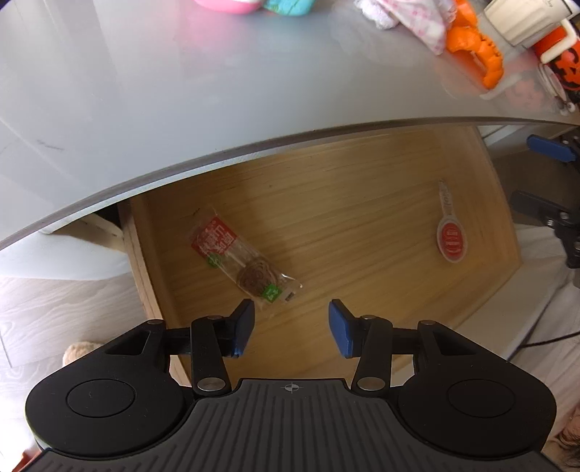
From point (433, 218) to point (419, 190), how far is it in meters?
0.041

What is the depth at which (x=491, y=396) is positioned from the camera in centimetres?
4.4

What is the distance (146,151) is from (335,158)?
9.26 inches

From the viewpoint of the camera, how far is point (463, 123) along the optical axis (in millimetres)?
142

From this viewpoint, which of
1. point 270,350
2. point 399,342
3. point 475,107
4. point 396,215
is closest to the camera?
point 399,342

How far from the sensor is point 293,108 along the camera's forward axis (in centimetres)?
10.3

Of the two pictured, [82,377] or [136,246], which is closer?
[82,377]

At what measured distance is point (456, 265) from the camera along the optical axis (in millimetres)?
310

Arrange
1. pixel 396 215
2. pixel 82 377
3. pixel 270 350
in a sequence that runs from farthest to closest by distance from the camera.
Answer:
pixel 396 215 → pixel 270 350 → pixel 82 377

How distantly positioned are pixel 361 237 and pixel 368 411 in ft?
0.807

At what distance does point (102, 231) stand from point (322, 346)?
22.1cm

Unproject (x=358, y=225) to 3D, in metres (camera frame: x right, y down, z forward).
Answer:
(0.074, -0.013, 0.286)

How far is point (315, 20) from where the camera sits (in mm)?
116

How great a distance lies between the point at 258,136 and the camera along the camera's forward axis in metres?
0.098

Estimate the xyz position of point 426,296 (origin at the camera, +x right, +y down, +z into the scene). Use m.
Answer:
(0.165, 0.070, 0.293)

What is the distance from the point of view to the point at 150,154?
8.6cm

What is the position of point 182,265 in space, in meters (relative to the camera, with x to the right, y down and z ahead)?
(-0.098, 0.025, 0.234)

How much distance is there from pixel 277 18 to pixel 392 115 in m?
0.081

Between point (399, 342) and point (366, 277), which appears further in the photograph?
point (366, 277)

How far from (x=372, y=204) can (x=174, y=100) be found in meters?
0.247

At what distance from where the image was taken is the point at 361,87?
4.48 inches

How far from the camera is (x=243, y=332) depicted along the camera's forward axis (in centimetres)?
10.8

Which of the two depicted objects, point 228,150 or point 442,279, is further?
point 442,279
